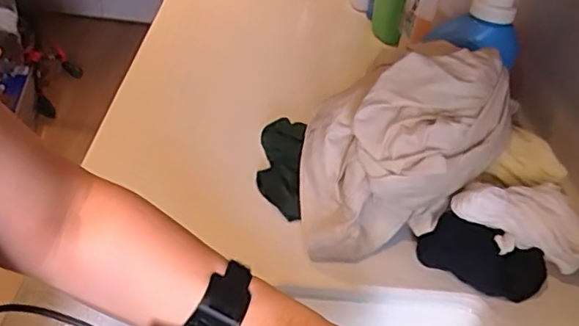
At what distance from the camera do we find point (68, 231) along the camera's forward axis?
39.2 cm

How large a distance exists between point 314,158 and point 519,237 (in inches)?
8.93

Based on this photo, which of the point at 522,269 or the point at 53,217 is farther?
the point at 522,269

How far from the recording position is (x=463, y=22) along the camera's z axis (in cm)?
75.5

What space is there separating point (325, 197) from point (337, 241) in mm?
60

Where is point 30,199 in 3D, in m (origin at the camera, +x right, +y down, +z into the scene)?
(-0.168, 0.024, 0.364)

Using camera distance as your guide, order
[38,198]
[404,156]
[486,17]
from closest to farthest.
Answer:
[38,198]
[404,156]
[486,17]

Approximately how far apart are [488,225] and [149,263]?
347 mm

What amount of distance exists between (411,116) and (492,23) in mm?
298

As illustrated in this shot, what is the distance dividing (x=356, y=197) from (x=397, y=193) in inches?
1.62

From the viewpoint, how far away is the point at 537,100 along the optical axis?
773mm

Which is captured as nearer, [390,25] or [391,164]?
[391,164]

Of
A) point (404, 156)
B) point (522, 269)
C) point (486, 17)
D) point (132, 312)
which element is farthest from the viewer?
point (486, 17)

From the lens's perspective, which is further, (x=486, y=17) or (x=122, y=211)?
(x=486, y=17)

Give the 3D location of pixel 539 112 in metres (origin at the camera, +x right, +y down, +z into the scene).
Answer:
(0.345, -0.069, 0.775)

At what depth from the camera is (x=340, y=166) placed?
0.590 m

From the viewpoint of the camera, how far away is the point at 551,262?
0.604 m

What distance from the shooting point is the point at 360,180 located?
1.843 ft

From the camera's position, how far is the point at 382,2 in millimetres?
1083

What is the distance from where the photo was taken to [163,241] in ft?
1.386

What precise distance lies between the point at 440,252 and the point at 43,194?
1.339 feet

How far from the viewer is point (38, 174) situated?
367mm

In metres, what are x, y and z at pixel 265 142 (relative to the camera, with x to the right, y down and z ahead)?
(-0.029, -0.026, 0.692)
